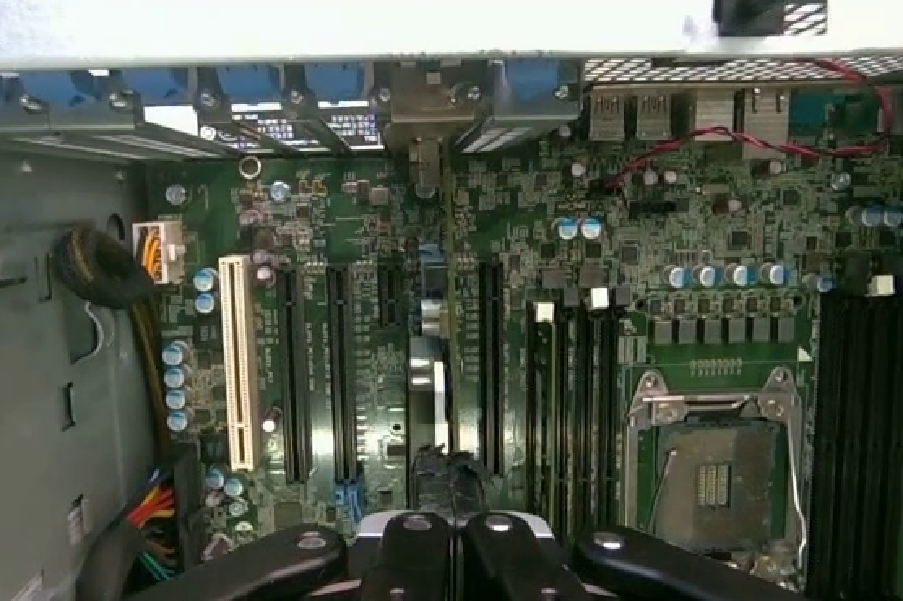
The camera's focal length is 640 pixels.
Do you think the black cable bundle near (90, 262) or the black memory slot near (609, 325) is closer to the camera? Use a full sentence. Measured from the camera, the closer of the black cable bundle near (90, 262) and the black memory slot near (609, 325) is the black cable bundle.
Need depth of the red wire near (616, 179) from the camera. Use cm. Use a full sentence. In this image, the depth of the red wire near (616, 179) is roughly 24.1 cm.
